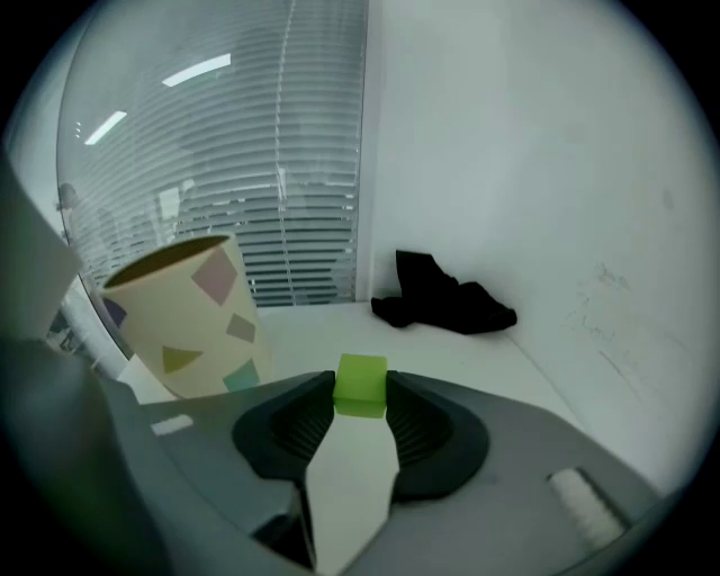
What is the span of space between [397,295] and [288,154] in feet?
1.226

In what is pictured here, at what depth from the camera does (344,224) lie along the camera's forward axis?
34.2 cm

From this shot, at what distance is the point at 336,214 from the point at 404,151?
177 millimetres

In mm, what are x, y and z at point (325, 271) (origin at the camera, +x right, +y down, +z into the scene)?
(-83, -36, 386)

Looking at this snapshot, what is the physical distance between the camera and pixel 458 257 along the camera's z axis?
0.363 meters

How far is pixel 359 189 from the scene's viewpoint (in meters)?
0.279

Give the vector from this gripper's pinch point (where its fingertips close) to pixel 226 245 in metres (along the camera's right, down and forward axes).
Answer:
(-0.132, -0.096, 0.038)

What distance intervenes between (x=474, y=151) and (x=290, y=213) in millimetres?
391

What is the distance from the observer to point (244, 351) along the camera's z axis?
175 mm

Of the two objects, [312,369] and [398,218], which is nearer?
[312,369]

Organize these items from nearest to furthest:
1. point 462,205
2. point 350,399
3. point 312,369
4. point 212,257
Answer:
point 350,399
point 212,257
point 312,369
point 462,205

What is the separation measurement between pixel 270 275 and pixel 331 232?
17.4 centimetres

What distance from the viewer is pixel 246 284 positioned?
196 mm

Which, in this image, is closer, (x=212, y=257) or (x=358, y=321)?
(x=212, y=257)

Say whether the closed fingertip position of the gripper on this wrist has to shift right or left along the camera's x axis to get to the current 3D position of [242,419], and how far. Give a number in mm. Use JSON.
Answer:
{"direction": "left", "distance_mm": 32}

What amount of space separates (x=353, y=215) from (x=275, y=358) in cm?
30.4

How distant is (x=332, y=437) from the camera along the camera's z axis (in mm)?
156

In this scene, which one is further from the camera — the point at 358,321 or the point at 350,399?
the point at 358,321

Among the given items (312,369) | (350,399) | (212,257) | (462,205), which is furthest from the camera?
(462,205)

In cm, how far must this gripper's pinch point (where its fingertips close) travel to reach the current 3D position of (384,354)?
17.7

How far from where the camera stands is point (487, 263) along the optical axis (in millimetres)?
349

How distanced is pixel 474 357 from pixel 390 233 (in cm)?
28.1

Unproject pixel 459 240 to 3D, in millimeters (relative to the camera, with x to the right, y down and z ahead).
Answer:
(220, -106, 343)

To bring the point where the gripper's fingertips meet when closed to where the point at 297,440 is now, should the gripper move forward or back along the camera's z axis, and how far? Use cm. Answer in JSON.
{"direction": "back", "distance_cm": 4.9}

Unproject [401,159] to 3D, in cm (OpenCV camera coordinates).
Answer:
(7.1, -23.0, 25.8)

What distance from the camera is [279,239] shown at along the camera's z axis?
0.334 m

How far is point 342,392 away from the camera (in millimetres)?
96
